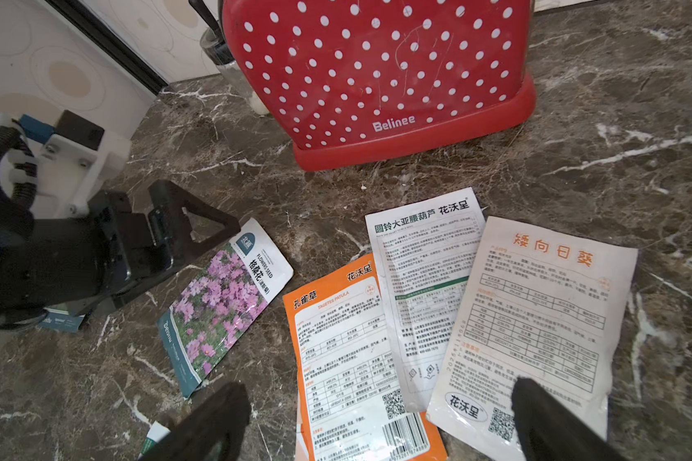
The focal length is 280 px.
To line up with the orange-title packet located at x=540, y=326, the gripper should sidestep right.
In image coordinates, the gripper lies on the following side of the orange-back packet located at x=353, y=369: right.
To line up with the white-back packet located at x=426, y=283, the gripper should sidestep right.
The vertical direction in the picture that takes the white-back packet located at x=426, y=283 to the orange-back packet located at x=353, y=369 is down.
